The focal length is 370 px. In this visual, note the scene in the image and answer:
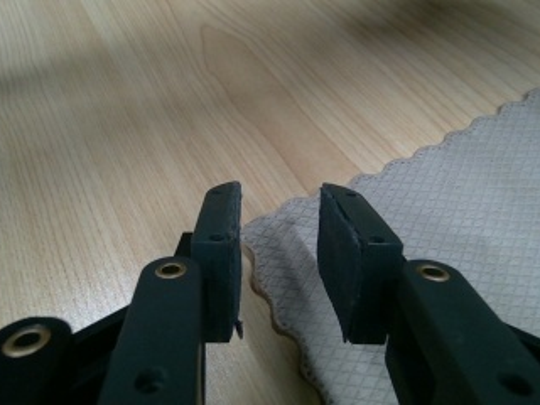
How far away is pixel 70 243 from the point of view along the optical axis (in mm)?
120

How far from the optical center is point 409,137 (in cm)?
14.1

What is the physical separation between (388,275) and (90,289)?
9.0 cm

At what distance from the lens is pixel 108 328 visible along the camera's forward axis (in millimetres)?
63

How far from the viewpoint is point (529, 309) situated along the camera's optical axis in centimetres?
10.9

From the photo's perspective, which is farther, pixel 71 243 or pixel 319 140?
pixel 319 140

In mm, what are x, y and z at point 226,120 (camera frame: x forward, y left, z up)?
(147, 17, 33)

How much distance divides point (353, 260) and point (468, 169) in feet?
0.273

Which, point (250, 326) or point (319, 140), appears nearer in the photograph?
point (250, 326)

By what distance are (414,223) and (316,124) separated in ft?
0.173

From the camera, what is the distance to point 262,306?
11.0 cm

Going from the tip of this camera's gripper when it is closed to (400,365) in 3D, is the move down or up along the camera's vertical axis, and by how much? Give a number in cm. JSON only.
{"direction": "down", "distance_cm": 2.3}

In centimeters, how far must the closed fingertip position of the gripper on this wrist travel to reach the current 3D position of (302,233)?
1.2

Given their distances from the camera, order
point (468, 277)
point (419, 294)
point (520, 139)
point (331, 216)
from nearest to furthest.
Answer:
point (419, 294) → point (331, 216) → point (468, 277) → point (520, 139)

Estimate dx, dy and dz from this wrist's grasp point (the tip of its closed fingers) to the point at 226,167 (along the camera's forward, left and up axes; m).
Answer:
(0.022, 0.019, 0.019)

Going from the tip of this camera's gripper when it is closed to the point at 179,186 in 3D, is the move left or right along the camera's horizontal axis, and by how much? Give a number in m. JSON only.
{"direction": "left", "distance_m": 0.036}

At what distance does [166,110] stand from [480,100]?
0.127 m

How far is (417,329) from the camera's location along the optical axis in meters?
0.061

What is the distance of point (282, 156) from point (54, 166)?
0.088m

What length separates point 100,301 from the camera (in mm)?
110

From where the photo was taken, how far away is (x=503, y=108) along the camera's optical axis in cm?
14.8

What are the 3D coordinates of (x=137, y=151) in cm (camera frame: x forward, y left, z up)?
(13.9, 5.1, 2.0)

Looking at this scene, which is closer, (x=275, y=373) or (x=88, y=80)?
(x=275, y=373)

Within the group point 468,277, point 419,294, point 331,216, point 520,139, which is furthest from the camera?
point 520,139

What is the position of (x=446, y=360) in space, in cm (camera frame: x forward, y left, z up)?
(5.2, -2.5, -2.2)

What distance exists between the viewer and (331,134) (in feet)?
0.467

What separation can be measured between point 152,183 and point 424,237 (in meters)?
0.095
